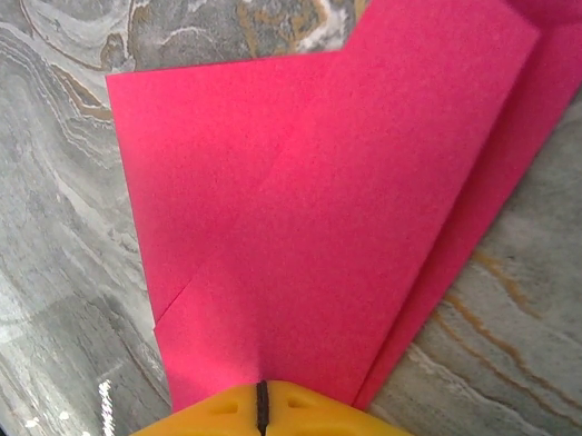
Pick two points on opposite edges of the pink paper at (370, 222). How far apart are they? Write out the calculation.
Real size ≈ 2.8 cm
Opposite edges: (275, 160), (424, 258)
Size in the image = √((424 - 275)² + (258 - 160)²) = 178 px
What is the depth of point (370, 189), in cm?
6.2
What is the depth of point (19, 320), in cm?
20.2
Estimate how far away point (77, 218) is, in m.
0.128
